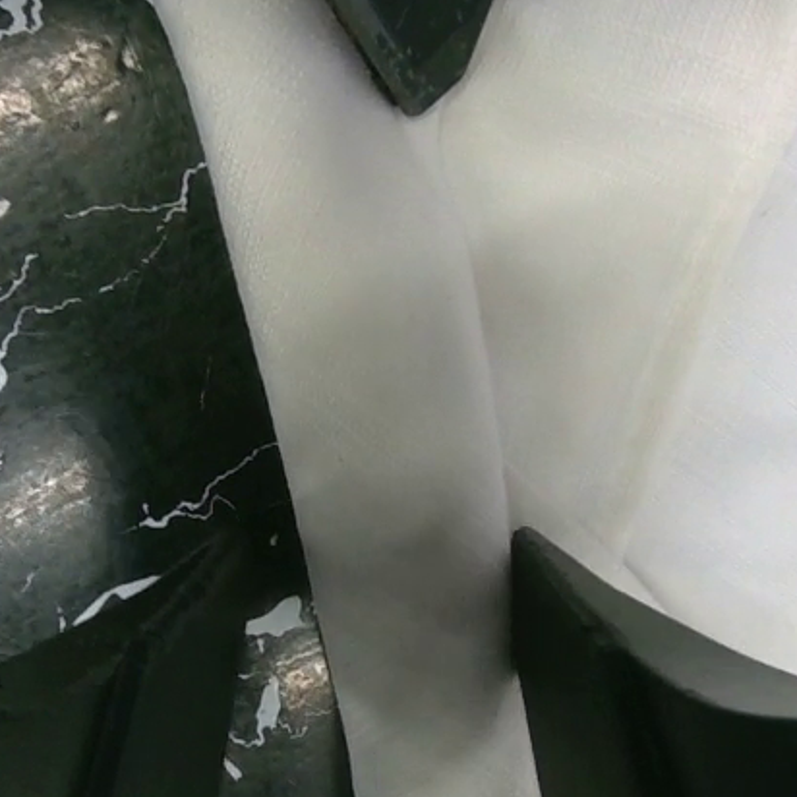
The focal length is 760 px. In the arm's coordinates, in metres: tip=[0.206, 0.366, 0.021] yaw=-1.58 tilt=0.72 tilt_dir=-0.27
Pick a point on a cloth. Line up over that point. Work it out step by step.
Cloth: at (647, 302)
Going straight down, the gripper lands at: (370, 541)
Gap right in the picture ≈ 0.062 m
Gap up in the picture ≈ 0.046 m
Picture right, in the arm's axes = (cos(yaw), sin(yaw)) = (cos(-1.58), sin(-1.58)) = (-0.009, -1.000)
Picture up, in the arm's axes = (-sin(yaw), cos(yaw)) = (1.000, -0.009)
Move = gap right * picture right + gap up * picture up = 0.062 * (-0.009, -1.000) + 0.046 * (1.000, -0.009) = (0.045, -0.062) m
Goal = tip + move = (0.206, 0.366) + (0.045, -0.062) = (0.251, 0.304) m
Distance to move = sqrt(0.045^2 + (-0.062)^2) = 0.077 m
Lined up to begin with (within 0.02 m)? 0.077 >= 0.02, so no
